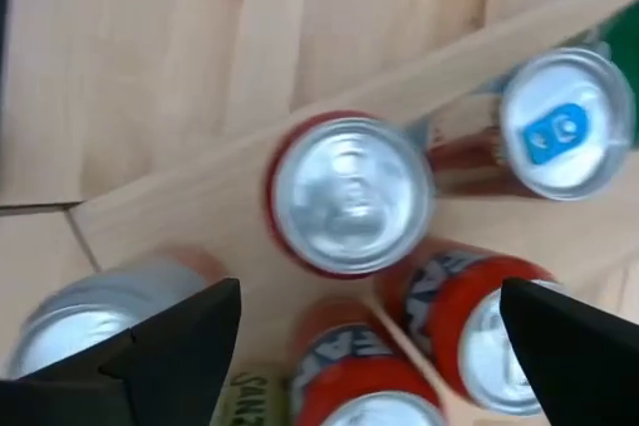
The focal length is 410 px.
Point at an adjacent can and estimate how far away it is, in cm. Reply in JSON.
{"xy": [349, 192], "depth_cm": 13.7}
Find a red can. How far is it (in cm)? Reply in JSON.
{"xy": [438, 289], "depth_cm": 17.3}
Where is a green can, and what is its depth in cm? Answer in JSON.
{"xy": [249, 419], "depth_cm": 20.3}
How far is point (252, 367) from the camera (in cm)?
26.2
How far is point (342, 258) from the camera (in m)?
0.140
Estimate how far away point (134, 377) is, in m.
0.061
